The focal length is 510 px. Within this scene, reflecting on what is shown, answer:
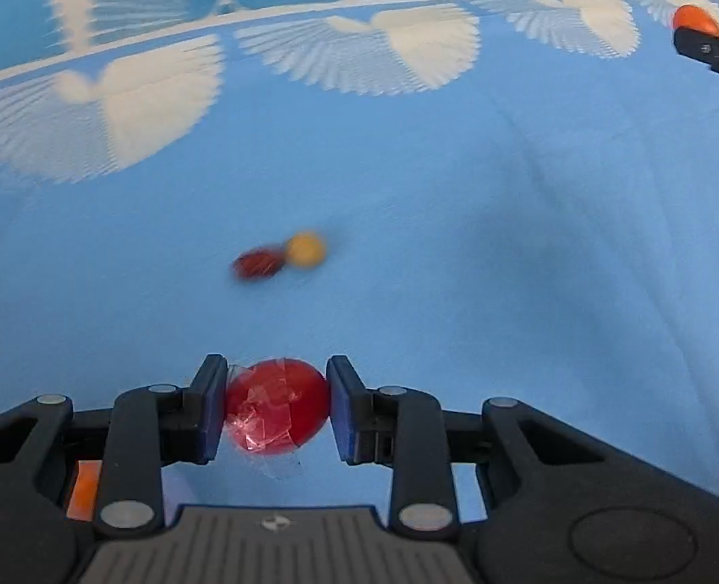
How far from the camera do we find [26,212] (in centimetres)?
36.1

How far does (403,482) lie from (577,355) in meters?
0.315

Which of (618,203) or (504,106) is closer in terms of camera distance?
(618,203)

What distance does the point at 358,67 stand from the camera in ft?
1.559

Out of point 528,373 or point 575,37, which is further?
point 575,37

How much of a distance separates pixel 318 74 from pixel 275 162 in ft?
0.404

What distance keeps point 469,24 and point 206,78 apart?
0.315 m

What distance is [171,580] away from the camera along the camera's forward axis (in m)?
0.049

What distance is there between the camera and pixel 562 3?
0.586 metres

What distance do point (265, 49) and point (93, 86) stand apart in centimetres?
18.2

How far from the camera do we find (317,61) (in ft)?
1.551

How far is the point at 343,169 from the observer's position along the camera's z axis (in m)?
0.411

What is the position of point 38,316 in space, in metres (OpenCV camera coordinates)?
(-0.235, 0.023, 0.321)

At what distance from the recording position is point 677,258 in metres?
0.398

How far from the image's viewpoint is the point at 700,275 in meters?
0.392

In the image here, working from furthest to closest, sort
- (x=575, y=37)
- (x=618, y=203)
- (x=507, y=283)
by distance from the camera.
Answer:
(x=575, y=37) > (x=618, y=203) > (x=507, y=283)

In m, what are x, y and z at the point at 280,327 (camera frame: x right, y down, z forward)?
(-0.053, 0.024, 0.341)

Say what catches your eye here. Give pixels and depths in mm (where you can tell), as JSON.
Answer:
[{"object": "mandarin", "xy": [695, 18]}, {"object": "blue cloth", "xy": [499, 212], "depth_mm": 404}, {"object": "dark red fruit", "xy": [258, 263], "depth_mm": 348}, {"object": "yellow fruit", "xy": [306, 250], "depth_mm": 353}]
